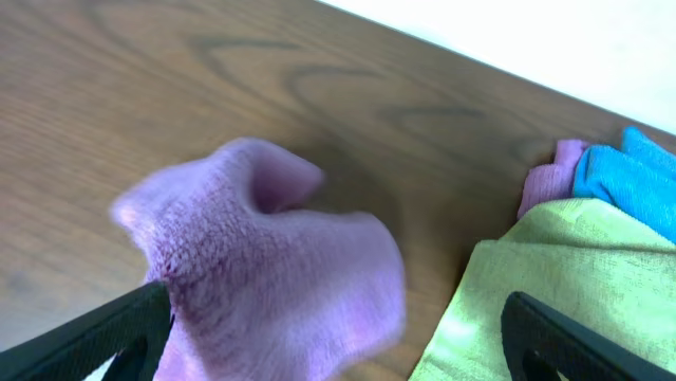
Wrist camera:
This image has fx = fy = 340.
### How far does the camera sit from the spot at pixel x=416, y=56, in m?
0.366 meters

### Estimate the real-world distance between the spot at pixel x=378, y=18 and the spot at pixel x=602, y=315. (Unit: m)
0.341 meters

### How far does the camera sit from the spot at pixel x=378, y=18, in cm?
37.4 centimeters

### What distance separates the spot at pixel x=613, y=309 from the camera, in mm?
249 millimeters

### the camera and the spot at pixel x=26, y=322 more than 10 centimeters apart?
yes

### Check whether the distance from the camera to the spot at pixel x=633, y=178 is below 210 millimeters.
no

